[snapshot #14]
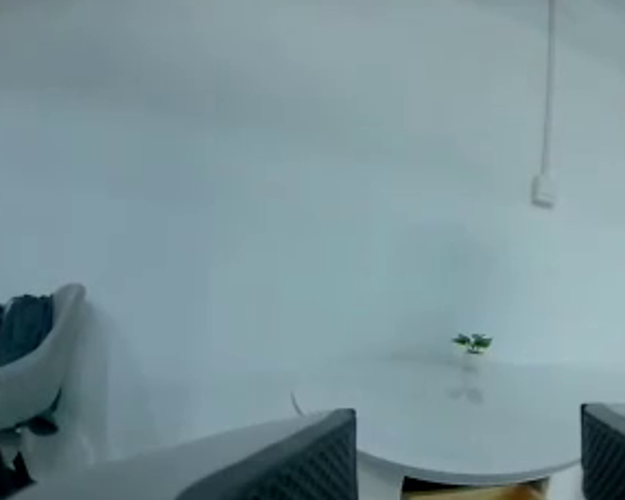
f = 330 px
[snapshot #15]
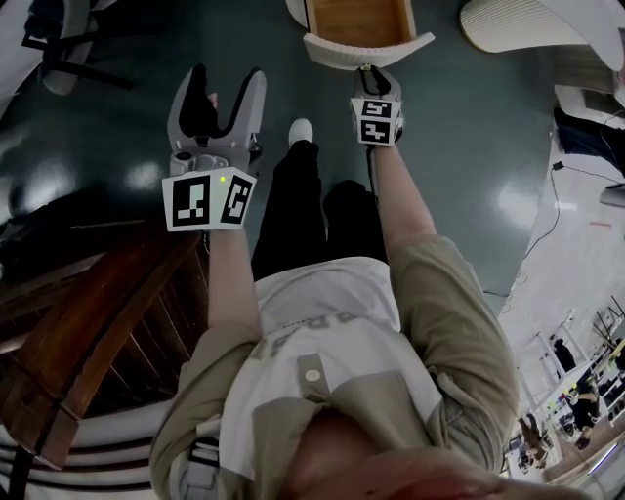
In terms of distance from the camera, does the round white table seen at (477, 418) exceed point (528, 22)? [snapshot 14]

Nope

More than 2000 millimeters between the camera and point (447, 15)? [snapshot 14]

Nope

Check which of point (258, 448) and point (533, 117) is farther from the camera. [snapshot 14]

Point (533, 117)

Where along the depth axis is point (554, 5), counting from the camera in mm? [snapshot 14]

Roughly 916 millimeters

